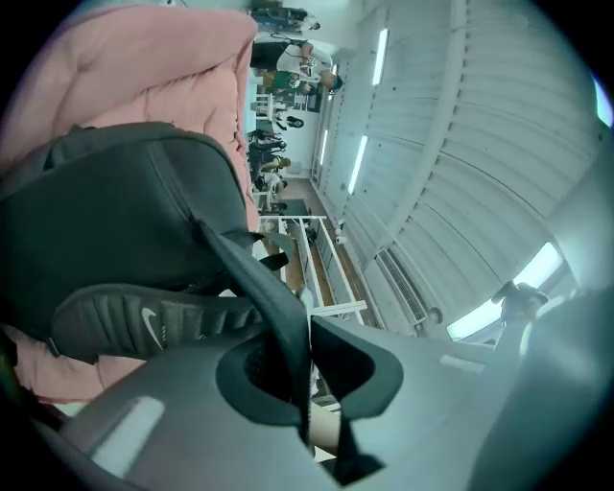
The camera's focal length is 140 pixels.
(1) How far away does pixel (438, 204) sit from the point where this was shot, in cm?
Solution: 147.7 cm
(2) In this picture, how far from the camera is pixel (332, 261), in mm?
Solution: 2438 mm
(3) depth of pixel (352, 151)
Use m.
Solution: 3.435 m
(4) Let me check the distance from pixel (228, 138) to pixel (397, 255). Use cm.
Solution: 271.3 cm
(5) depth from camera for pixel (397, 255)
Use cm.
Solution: 227.8 cm
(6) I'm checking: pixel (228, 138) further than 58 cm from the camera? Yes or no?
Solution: no
